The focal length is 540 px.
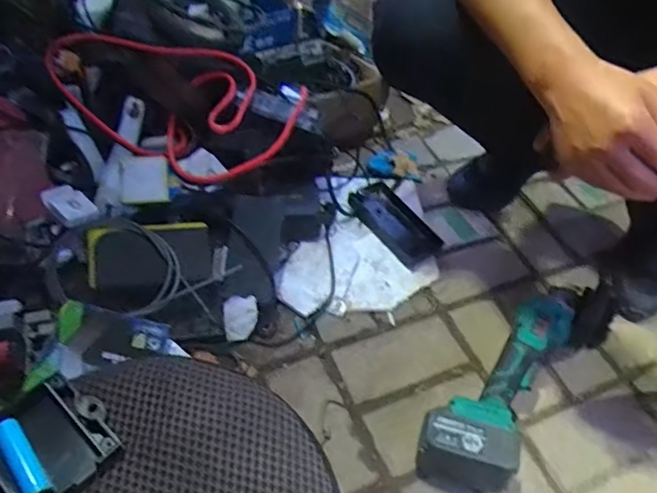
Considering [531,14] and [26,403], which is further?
[531,14]

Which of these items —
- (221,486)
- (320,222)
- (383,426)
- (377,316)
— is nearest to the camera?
(221,486)

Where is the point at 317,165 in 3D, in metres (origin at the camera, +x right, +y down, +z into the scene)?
(-0.019, -0.140, 0.934)

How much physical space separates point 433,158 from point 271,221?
42.8 centimetres

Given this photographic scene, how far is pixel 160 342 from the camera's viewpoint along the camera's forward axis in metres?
0.678

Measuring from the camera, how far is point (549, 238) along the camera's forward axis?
38.18 inches

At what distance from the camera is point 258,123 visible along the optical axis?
0.921 metres

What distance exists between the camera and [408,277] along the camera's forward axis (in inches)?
34.23

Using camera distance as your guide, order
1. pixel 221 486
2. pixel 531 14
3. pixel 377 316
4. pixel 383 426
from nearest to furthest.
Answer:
pixel 221 486 < pixel 531 14 < pixel 383 426 < pixel 377 316

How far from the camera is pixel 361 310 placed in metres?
0.822

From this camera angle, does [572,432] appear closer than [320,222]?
Yes

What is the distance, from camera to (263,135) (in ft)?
3.107

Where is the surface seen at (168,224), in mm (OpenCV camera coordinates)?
(-225, -31, 760)

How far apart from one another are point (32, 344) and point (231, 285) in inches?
10.29

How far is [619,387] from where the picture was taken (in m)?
0.788

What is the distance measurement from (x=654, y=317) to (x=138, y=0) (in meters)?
1.080

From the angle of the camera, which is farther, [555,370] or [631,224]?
[631,224]

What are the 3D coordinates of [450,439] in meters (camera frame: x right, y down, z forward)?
(0.142, 0.224, 0.628)

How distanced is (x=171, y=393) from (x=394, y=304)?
1.436 feet

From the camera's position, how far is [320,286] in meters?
0.833

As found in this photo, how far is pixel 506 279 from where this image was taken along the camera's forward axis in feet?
2.942

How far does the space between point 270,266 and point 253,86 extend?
0.301m

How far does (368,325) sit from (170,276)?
29.5 centimetres
